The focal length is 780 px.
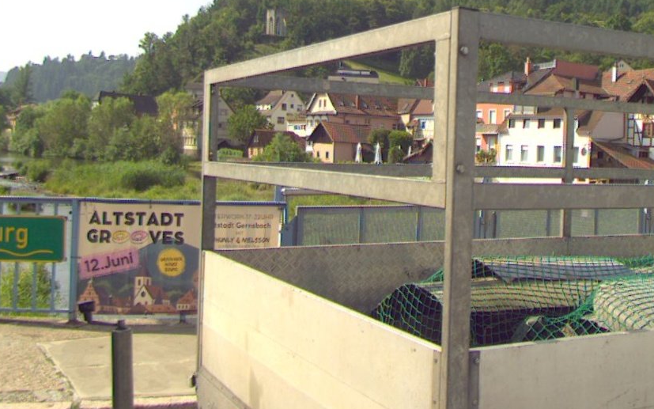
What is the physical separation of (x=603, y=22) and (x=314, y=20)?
0.81 metres

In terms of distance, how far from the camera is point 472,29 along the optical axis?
1.75m

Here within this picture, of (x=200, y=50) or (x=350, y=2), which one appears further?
(x=200, y=50)

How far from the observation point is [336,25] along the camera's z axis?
2.14 metres

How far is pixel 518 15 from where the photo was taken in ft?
6.00

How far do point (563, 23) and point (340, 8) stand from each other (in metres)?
0.58

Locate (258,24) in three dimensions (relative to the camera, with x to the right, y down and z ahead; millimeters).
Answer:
(-232, -586, 2609)

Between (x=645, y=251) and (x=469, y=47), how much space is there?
8.56 feet

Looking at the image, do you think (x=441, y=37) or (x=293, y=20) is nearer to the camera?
(x=441, y=37)

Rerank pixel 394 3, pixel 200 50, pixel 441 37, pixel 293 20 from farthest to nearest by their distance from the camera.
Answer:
pixel 200 50 > pixel 293 20 > pixel 394 3 > pixel 441 37

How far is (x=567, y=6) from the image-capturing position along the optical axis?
1860 mm

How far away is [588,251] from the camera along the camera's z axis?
3707mm

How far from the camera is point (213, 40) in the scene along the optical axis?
3.02 metres

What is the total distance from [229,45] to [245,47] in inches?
6.7

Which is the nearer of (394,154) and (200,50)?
(394,154)

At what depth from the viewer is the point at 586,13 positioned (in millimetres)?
1897

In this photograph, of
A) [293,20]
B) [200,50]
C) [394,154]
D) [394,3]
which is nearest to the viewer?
[394,154]

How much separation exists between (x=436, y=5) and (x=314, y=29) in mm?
711

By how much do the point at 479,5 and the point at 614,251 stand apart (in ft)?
7.82

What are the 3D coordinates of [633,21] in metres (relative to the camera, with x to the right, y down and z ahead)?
(0.80, -0.46, 2.00)

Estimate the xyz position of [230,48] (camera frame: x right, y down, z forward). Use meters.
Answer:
(-0.36, -0.56, 2.89)

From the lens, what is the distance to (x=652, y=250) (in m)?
3.76

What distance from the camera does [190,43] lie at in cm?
322
